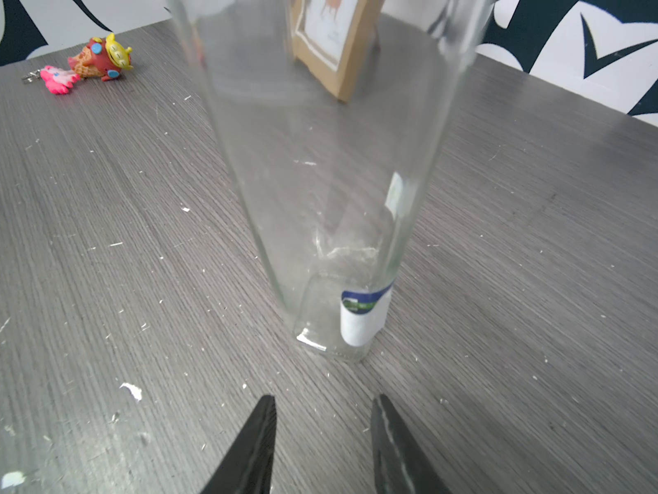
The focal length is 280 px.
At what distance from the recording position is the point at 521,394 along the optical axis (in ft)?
0.515

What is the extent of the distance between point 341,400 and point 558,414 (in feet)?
0.394

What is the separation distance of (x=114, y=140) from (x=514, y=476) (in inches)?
16.42

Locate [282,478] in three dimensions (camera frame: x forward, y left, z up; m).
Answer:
(0.138, 0.023, -0.108)

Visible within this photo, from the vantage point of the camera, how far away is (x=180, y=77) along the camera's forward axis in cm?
37.2

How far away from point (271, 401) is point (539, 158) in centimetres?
32.1

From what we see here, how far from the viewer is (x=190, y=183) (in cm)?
25.8

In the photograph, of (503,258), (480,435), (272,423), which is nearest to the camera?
(272,423)

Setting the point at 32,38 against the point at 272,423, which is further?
the point at 32,38

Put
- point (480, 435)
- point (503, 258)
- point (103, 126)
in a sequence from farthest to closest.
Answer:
point (103, 126), point (503, 258), point (480, 435)

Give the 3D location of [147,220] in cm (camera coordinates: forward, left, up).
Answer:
(23.6, 15.4, 2.1)

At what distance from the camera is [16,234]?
0.231 m

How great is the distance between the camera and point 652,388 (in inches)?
6.16

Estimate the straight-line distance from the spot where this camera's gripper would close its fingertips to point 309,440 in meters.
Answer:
0.070

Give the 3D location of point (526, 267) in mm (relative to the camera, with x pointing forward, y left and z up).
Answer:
(203, -146, -14)

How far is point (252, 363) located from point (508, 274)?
0.612 ft

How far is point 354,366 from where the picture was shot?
16.7 centimetres

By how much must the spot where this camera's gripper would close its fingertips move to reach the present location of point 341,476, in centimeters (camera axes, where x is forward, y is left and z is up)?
(4.3, -0.5, -5.6)

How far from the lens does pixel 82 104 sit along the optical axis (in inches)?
13.45

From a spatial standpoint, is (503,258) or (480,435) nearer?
(480,435)

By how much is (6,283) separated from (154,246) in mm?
103

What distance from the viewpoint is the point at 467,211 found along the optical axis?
0.234 meters

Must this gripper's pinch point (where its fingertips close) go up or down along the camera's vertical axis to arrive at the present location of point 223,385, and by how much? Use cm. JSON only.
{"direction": "down", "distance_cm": 2.5}

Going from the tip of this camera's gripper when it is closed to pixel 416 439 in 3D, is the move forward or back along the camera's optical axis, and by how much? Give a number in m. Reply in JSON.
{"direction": "forward", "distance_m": 0.051}

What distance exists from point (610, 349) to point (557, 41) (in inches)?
14.22

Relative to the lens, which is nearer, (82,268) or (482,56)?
(82,268)

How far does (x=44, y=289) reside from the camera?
20.2 cm
